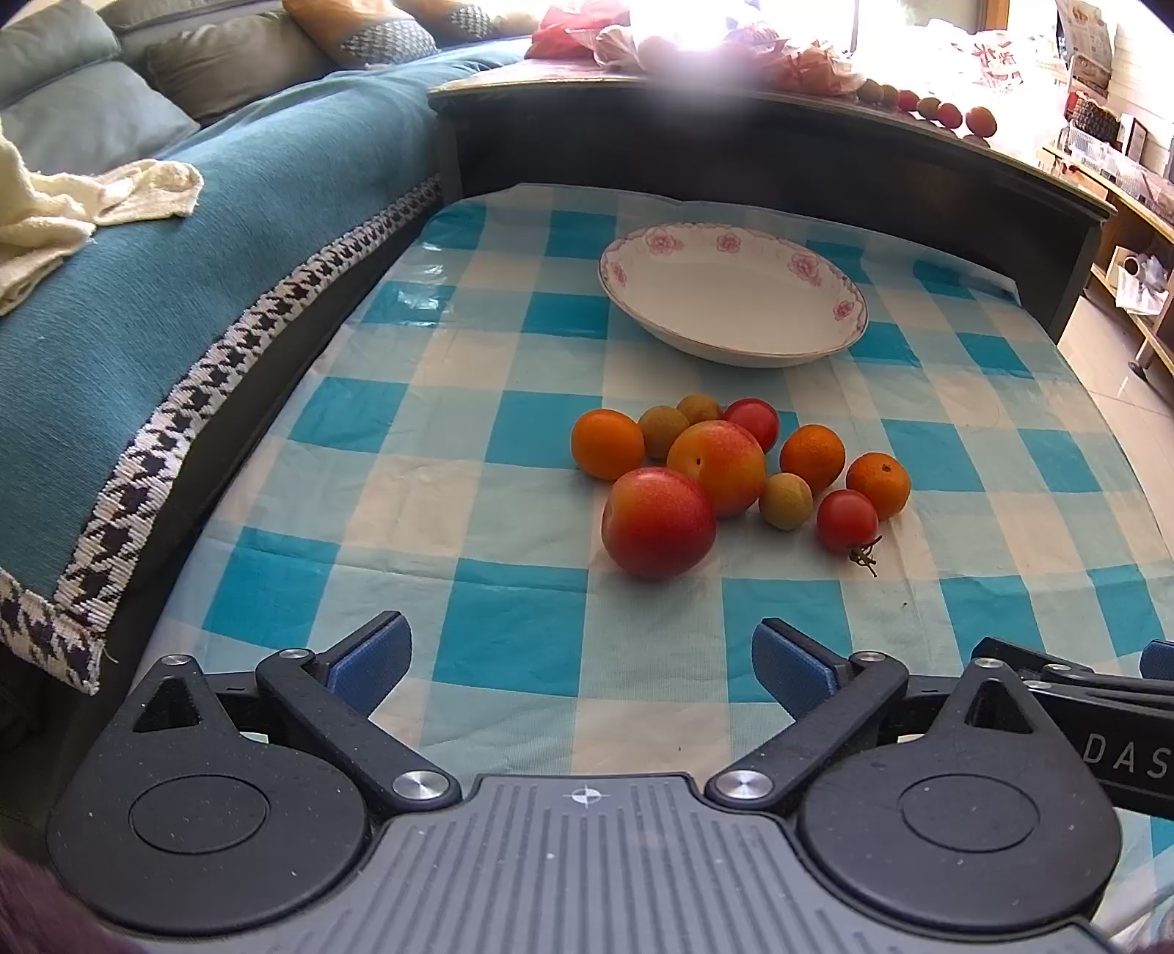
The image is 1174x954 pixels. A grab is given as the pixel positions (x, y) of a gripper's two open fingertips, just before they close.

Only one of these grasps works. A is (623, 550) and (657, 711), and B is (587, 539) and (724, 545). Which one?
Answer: B

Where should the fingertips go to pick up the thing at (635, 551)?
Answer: [[580, 522], [734, 558]]

